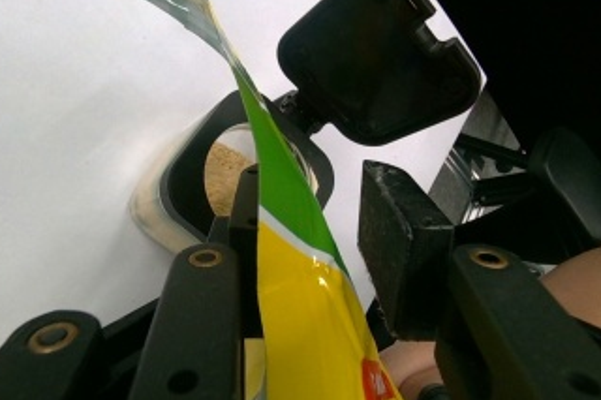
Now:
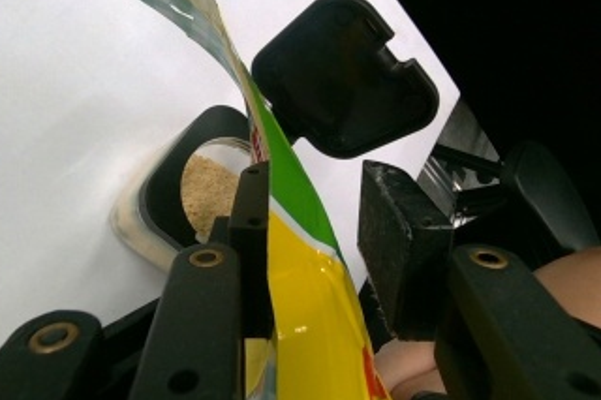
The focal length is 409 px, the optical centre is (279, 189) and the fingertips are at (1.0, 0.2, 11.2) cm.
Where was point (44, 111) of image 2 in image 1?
[61, 96]
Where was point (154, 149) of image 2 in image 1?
[176, 134]
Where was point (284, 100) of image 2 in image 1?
[311, 83]
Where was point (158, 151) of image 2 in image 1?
[180, 136]
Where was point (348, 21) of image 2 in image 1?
out of view
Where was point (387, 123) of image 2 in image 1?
[424, 107]
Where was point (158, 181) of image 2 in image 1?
[180, 168]
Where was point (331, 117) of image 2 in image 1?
[359, 102]
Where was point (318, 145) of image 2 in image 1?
[346, 131]
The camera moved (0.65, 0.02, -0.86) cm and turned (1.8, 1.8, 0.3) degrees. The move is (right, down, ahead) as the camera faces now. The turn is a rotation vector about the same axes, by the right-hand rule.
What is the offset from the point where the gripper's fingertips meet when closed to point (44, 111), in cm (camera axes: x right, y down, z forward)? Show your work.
In image 1: (61, 96)
Lens distortion: small
Without the rotation = (61, 96) rotated by (-1.8, -1.8, -0.3) degrees = (45, 109)
Parallax in y = 109 - 111 = -2 px, too small to triangulate
Depth by eye ~ 23.4 cm
Right of the camera ~ -13.6 cm
Down from the camera ~ -4.5 cm
From the fingertips = (right, down, depth) - fingertips = (-13.6, -4.5, 23.4) - (1.0, 0.2, 11.2) = (-14.6, -4.7, 12.2) cm
Would the fingertips close on that exact spot? no
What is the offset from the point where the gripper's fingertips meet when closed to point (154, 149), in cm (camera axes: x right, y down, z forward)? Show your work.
In image 1: (176, 134)
Lens distortion: small
Without the rotation = (176, 134) rotated by (-1.8, -1.8, -0.3) degrees = (162, 147)
Parallax in x = 162 - 154 = 8 px, too small to triangulate
Depth by eye ~ 26.6 cm
Right of the camera = (x - centre x) * depth / focal length = (154 - 279) * 26.6 / 409 = -8.1 cm
Down from the camera = (y - centre y) * depth / focal length = (149 - 189) * 26.6 / 409 = -2.6 cm
From the fingertips = (right, down, depth) - fingertips = (-8.1, -2.6, 26.6) - (1.0, 0.2, 11.2) = (-9.1, -2.8, 15.4) cm
Would the fingertips close on that exact spot? no
